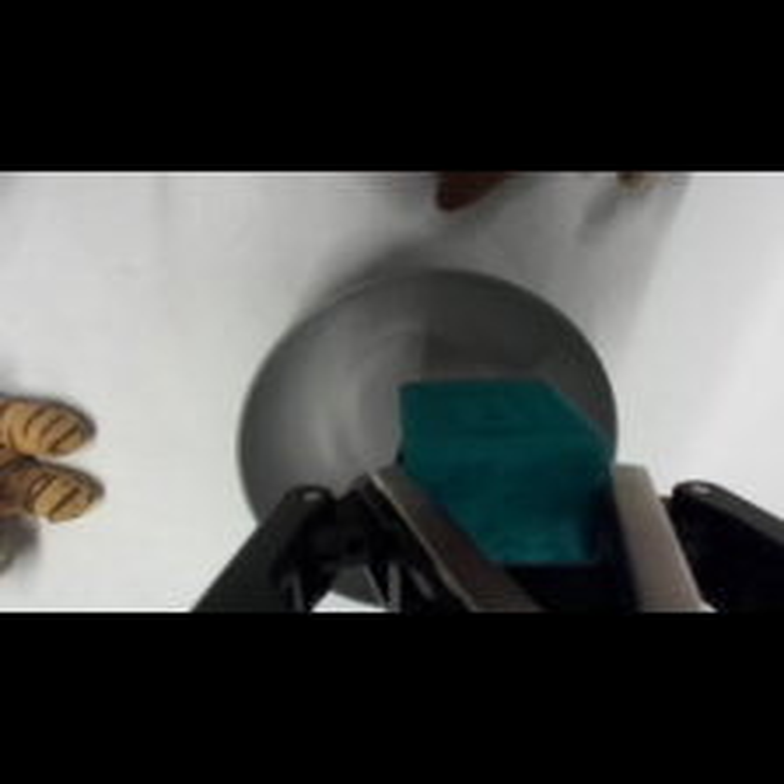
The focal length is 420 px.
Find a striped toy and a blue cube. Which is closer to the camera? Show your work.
Striped toy: at (50, 495), depth ≈ 23.4 cm
Blue cube: at (509, 463), depth ≈ 10.9 cm
Compare the depths: 10.9 < 23.4
Closer: blue cube
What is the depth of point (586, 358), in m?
0.181
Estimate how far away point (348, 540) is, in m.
0.106
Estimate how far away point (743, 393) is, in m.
0.248
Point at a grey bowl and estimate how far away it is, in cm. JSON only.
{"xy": [334, 376], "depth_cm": 22.6}
